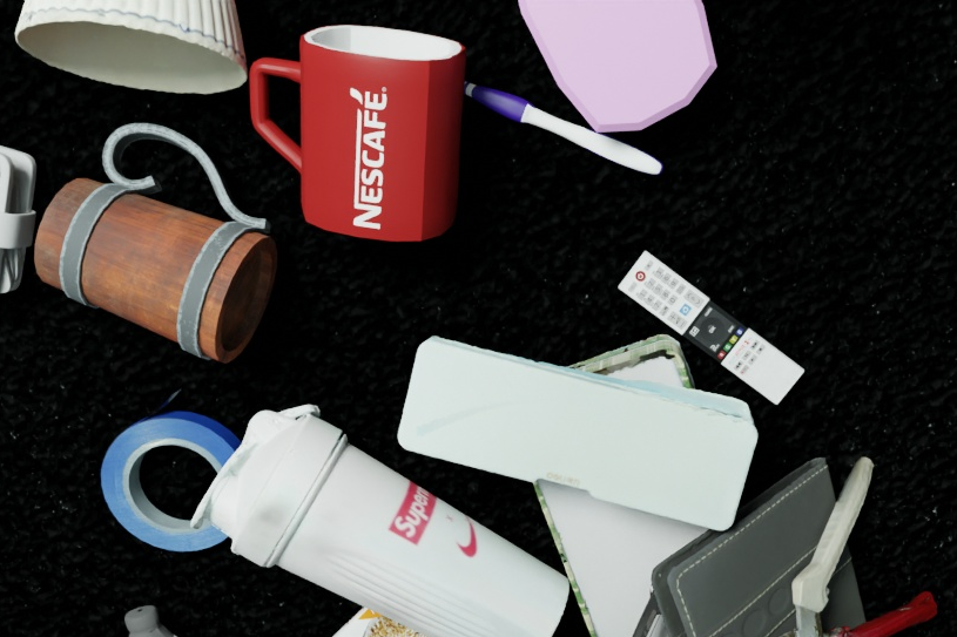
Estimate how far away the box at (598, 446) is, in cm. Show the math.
Opposite edges: (407, 385), (747, 471)
Physical span ≈ 20.0 cm
Span in pixels = √((747 - 407)² + (471 - 385)²) = 351 px
Focal length ≈ 1080 px
Distance = focal length × physical span / span in pixels = 1080 × 20.0 / 351 = 61.5 cm
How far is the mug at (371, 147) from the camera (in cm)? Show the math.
Opposite edges: (363, 25), (363, 238)
Physical span ≈ 11.8 cm
Span in pixels = 238 - 25 = 213 px
Distance = focal length × physical span / span in pixels = 1080 × 11.8 / 213 = 59.8 cm
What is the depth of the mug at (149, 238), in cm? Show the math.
Opposite edges: (47, 206), (266, 306)
Physical span ≈ 14.0 cm
Span in pixels = √((266 - 47)² + (306 - 206)²) = 241 px
Distance = focal length × physical span / span in pixels = 1080 × 14.0 / 241 = 62.7 cm
